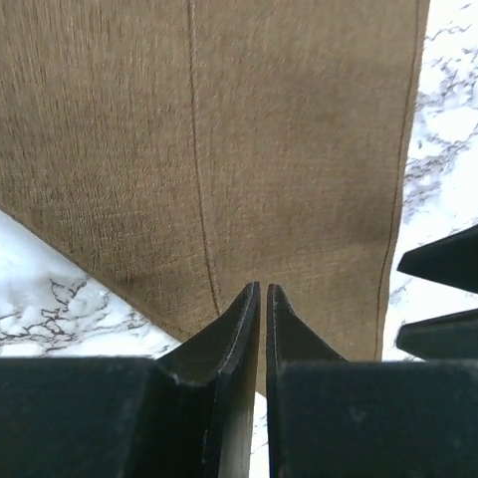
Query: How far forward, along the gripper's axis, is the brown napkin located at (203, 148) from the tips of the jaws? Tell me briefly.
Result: Around 6.8 centimetres to go.
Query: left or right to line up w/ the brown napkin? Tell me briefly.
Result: Left, I think.
